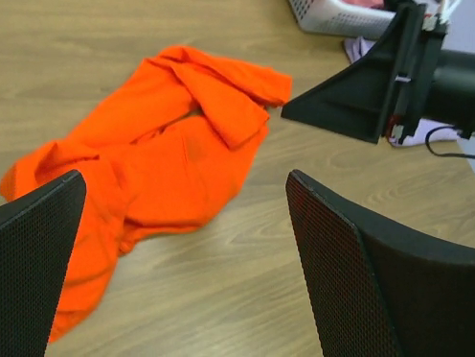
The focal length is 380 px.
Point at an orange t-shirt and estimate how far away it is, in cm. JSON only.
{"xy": [168, 146], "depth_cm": 40.9}
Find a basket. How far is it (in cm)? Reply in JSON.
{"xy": [311, 2], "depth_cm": 62.9}
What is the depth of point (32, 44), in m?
0.441
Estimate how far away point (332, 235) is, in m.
0.100
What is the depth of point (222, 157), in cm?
47.7
